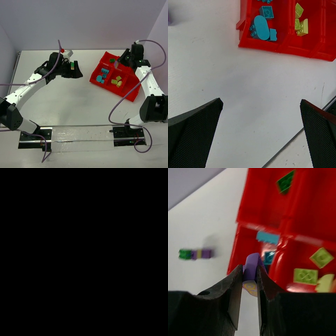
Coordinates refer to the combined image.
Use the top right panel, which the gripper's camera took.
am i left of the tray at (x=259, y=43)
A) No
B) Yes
A
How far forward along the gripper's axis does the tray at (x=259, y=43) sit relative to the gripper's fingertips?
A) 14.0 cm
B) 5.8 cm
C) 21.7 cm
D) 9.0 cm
C
